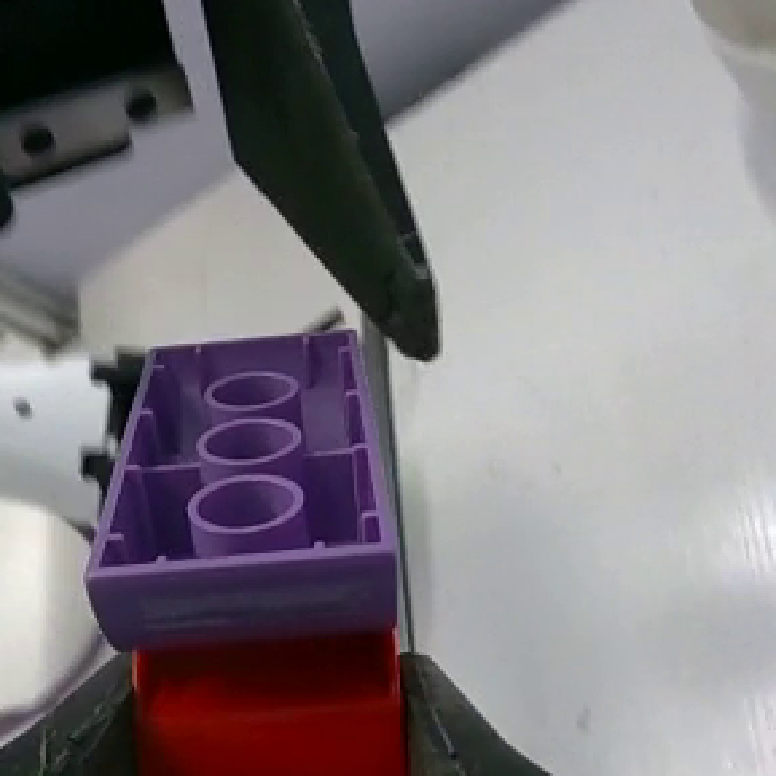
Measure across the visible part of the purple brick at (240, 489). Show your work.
Physical size ≈ 3.0 cm
Edges: (104, 500), (385, 478)
Size in the image = √((385 − 104)² + (500 − 478)²) = 282 px
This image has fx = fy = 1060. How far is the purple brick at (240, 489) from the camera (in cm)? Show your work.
Depth = focal length × physical size ÷ size in the image = 1060 × 3.0 ÷ 282 = 11.3 cm
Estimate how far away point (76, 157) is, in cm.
19.0
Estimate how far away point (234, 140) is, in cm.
18.0
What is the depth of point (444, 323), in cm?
56.7
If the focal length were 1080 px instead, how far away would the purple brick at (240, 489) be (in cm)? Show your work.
Depth = focal length × physical size ÷ size in the image = 1080 × 3.0 ÷ 282 = 11.5 cm
